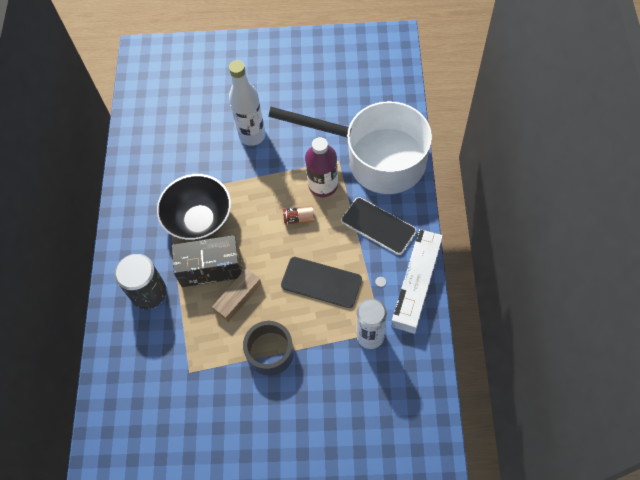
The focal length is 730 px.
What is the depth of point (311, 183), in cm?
149.9
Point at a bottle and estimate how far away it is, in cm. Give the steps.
Position in the image: (321, 168)
Edge pixels: (306, 168), (336, 166)
Size in the image = √((336 - 306)² + (168 - 166)²) = 30 px
Physical size ≈ 5.9 cm
Distance from the camera = focal length · physical size / size in the image = 730 · 5.9 / 30 = 143.6 cm
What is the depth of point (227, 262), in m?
1.40
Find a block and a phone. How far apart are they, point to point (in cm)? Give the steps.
Block: at (237, 295), depth ≈ 141.2 cm
Phone: at (378, 226), depth ≈ 148.8 cm
Difference across the image ≈ 31.0 cm
Depth difference = 148.8 - 141.2 = 7.6 cm
Straight-line distance = √(difference across the image² + depth difference²) = √(31.0² + 7.6²) = 31.9 cm
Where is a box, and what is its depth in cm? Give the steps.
Position in the image: (416, 281)
Edge pixels: (402, 329), (430, 232)
Size in the image = √((430 - 402)² + (329 - 232)²) = 101 px
Physical size ≈ 20.6 cm
Distance from the camera = focal length · physical size / size in the image = 730 · 20.6 / 101 = 148.9 cm
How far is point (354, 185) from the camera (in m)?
1.54
